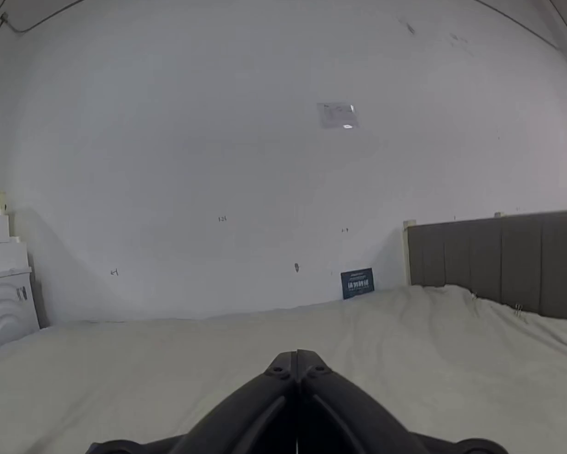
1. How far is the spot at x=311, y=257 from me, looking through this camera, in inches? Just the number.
51.4
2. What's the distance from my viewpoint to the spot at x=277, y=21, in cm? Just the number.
138.5
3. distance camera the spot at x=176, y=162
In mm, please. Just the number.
1280
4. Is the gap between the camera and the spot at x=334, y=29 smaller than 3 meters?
Yep.
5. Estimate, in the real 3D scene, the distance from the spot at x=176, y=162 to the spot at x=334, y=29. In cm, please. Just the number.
133.5
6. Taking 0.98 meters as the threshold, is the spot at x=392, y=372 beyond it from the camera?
Nope.
